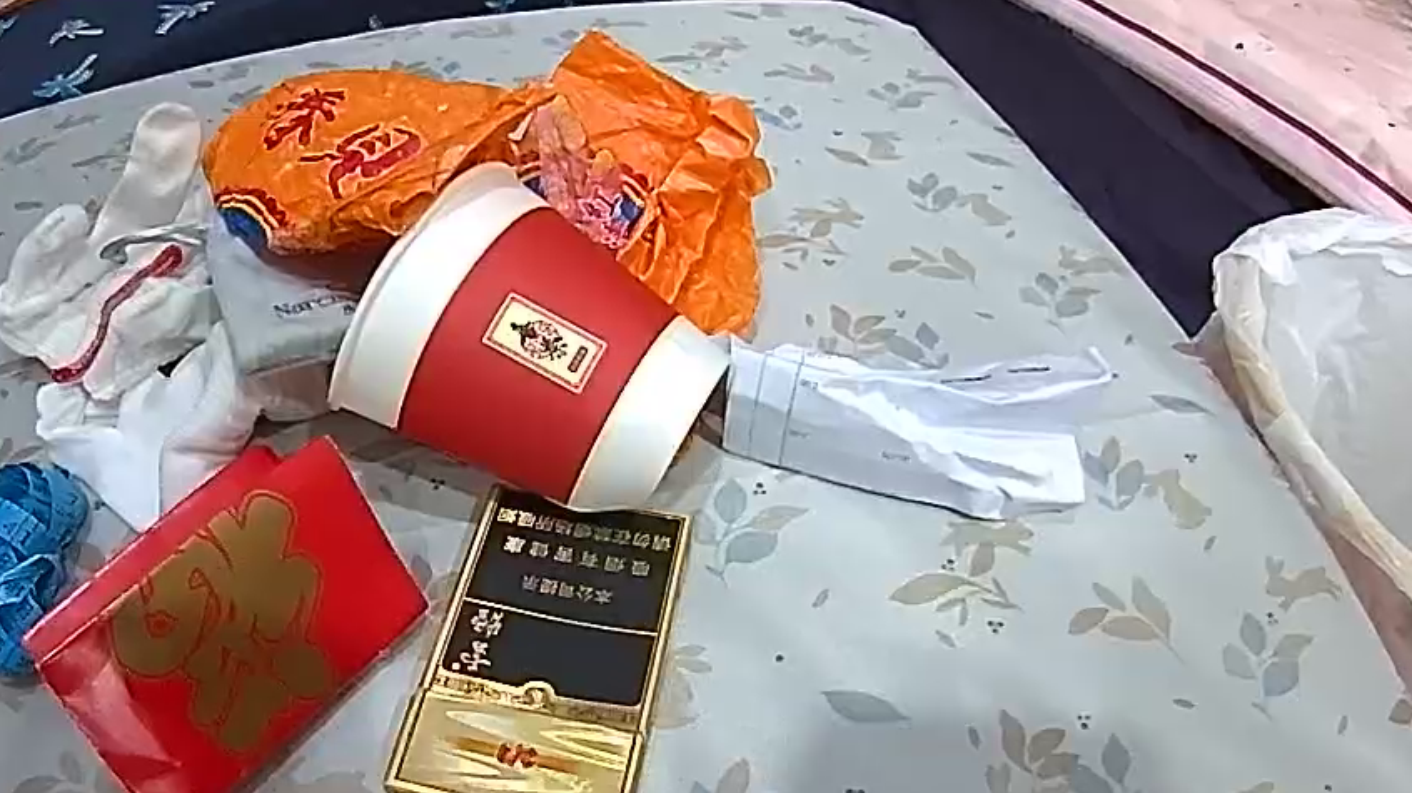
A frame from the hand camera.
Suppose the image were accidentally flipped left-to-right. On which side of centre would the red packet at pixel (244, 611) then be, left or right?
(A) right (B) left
A
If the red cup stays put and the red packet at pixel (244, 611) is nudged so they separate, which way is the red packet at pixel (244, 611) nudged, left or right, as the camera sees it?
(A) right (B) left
B
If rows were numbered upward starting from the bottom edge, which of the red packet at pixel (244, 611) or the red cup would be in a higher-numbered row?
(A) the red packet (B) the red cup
B
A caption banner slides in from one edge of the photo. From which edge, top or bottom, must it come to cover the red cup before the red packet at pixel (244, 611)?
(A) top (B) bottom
A
